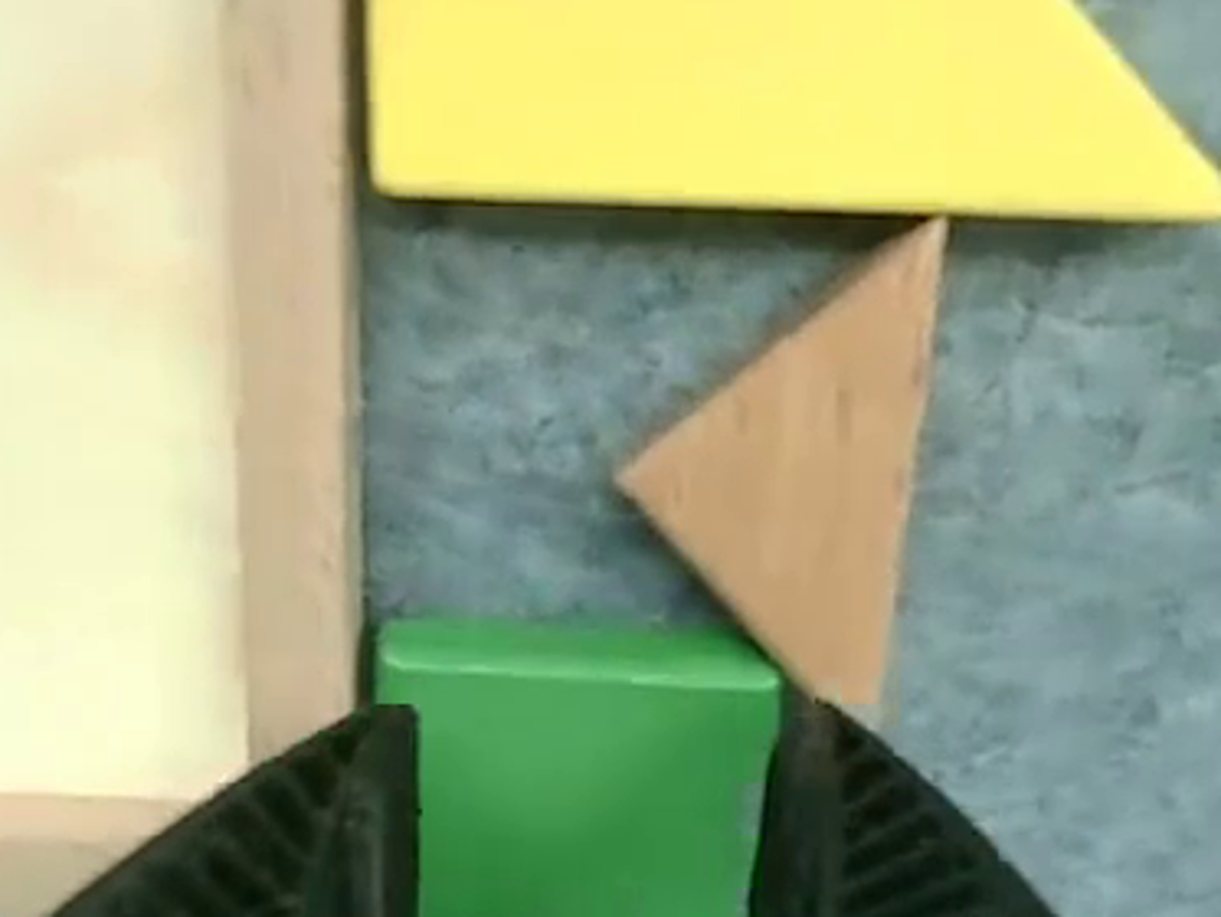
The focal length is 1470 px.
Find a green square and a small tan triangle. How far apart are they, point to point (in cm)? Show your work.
Green square: at (587, 754), depth: about 13.1 cm
Small tan triangle: at (777, 486), depth: about 12.4 cm
Offset across the image: about 2.9 cm
Depth offset = 13.1 - 12.4 = 0.7 cm
Distance = sqrt(offset across the image^2 + depth offset^2) = sqrt(2.9^2 + 0.7^2) = 3.0 cm
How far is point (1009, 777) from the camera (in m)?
0.14
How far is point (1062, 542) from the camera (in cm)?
13.5
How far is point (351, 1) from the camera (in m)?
0.12
